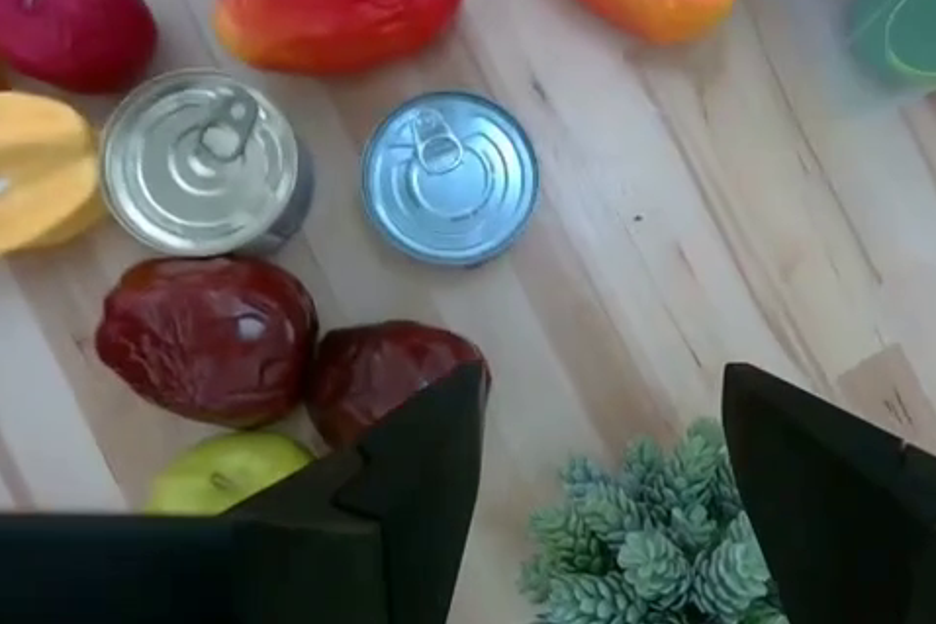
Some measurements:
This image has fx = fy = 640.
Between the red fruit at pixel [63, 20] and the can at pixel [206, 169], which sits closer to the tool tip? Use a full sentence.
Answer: Between the red fruit at pixel [63, 20] and the can at pixel [206, 169], the end effector is closest to the can.
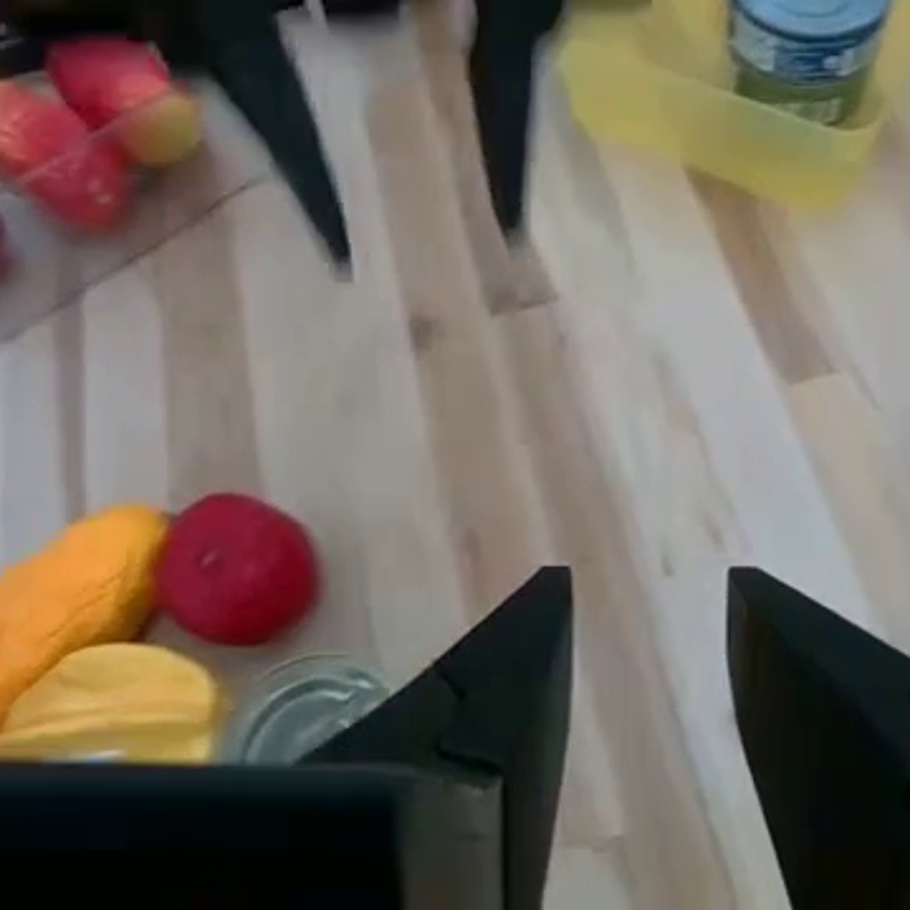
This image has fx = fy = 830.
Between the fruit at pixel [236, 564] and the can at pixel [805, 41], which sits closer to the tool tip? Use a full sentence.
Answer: Between the fruit at pixel [236, 564] and the can at pixel [805, 41], the end effector is closest to the fruit.
